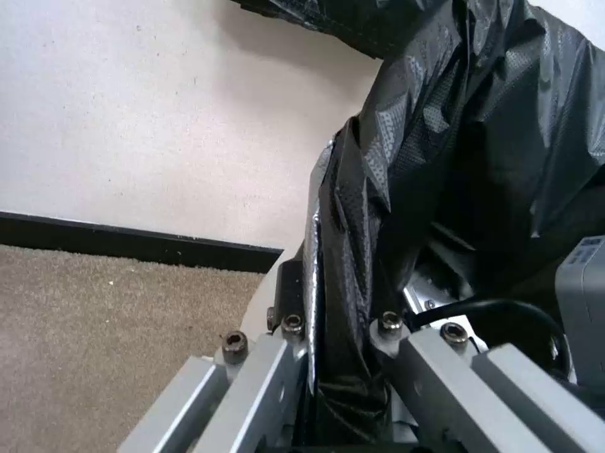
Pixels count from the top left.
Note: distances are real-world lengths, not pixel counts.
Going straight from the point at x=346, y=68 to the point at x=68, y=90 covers 40.8 cm.
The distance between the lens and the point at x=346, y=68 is 48.4 cm.
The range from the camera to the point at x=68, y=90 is 43.2 cm.
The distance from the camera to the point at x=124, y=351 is 48.4 cm.
